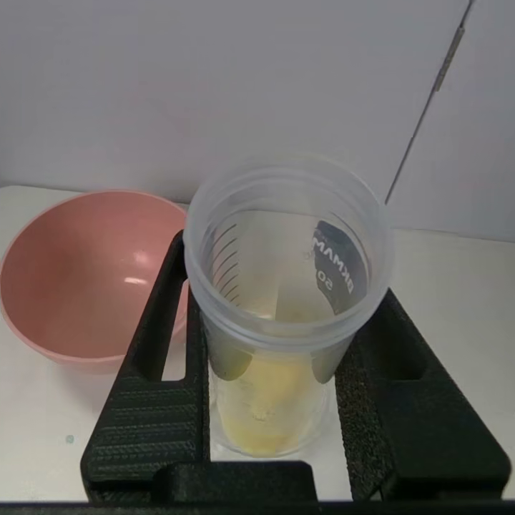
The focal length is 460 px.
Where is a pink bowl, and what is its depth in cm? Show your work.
Position in the image: (81, 262)
Edge pixels: (42, 353), (117, 191)
Size in the image = √((117 − 42)² + (353 − 191)²) = 179 px
Actual size ≈ 13.7 cm
Distance from the camera = focal length × actual size / size in the image = 460 × 13.7 / 179 = 35.2 cm
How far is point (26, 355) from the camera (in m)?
0.37
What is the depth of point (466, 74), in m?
0.33
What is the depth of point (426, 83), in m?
0.34
